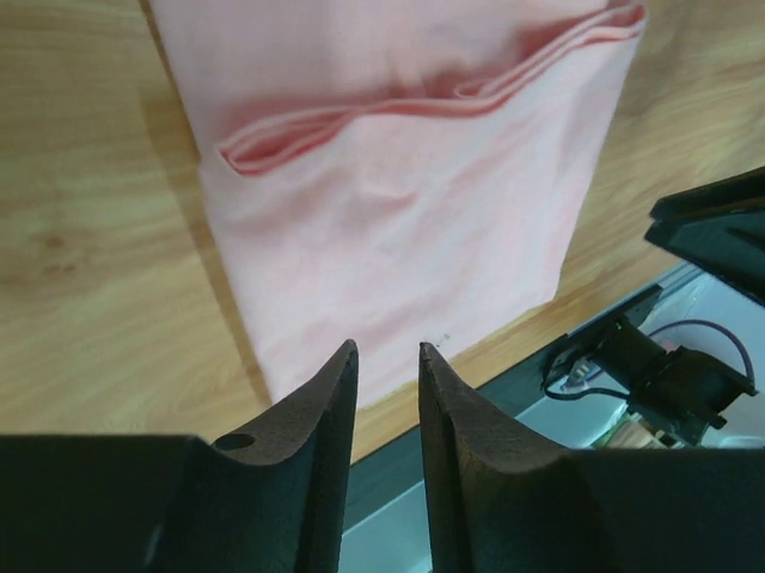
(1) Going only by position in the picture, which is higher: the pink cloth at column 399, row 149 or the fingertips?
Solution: the pink cloth at column 399, row 149
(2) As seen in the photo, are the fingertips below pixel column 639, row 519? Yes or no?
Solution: no
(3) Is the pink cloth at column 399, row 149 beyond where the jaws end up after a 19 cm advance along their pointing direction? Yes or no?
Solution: no
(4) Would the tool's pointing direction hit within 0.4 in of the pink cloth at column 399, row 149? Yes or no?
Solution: no
